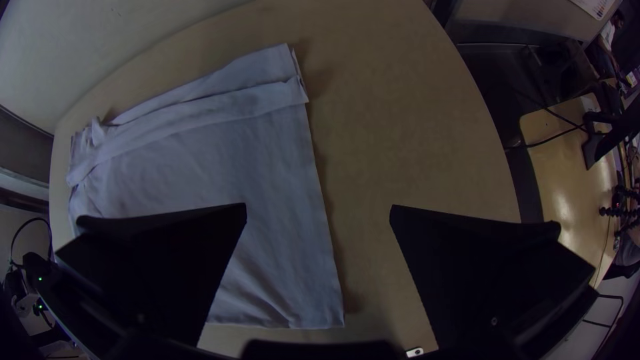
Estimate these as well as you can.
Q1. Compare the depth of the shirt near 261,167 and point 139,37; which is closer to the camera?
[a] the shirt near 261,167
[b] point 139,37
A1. a

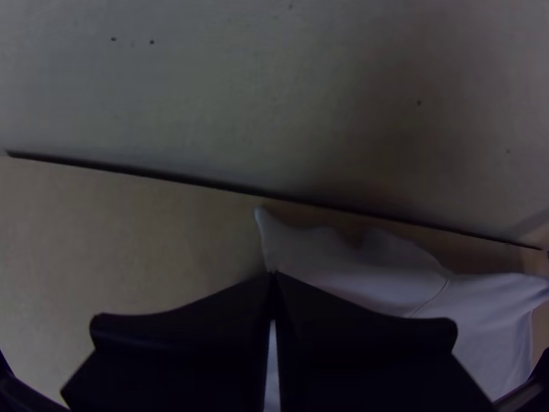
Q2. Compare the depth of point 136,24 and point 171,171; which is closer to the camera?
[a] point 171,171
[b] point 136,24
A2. b

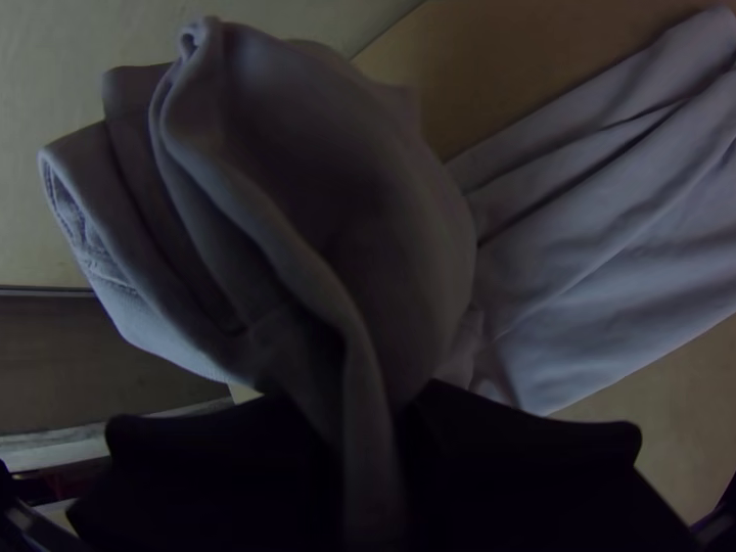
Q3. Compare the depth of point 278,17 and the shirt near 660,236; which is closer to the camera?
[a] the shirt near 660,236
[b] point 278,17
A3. a

